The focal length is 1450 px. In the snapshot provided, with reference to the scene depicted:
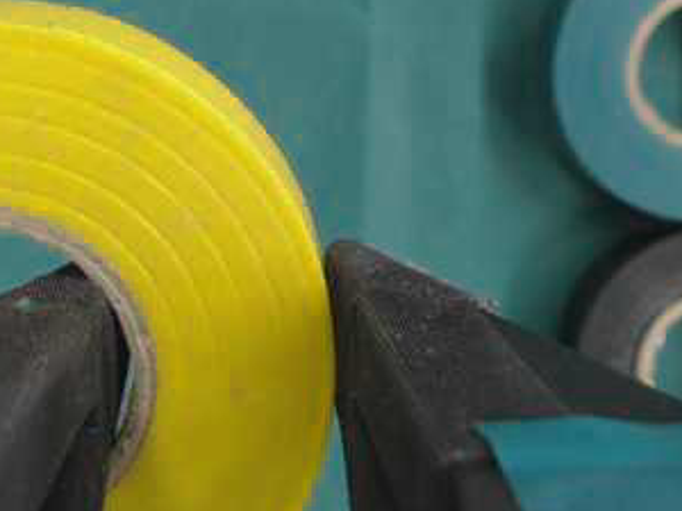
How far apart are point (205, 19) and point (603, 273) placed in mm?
114

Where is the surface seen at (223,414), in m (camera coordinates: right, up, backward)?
(-0.010, -0.014, -0.127)

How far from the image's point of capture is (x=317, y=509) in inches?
14.41

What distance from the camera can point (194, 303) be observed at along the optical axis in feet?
0.403

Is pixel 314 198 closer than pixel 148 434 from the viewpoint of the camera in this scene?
No

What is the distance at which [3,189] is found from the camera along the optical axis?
117 mm

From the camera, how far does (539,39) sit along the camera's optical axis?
0.360 m

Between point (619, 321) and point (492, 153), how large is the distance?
231mm

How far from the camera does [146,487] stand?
0.424ft

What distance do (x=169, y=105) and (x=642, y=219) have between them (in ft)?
0.872

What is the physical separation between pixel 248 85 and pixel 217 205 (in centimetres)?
23.6

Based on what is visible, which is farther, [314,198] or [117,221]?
[314,198]

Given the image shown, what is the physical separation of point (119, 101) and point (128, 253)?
13 mm

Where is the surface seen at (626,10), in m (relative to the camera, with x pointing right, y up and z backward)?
(0.066, 0.057, -0.343)

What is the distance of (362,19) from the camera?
1.162 feet

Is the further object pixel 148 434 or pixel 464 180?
pixel 464 180

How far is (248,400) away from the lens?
0.416ft

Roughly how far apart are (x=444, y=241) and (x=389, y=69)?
45 millimetres

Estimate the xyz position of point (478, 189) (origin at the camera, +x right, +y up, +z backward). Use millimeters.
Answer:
(34, 16, -363)

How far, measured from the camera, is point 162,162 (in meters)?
0.118

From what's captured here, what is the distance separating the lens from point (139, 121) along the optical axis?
0.117m
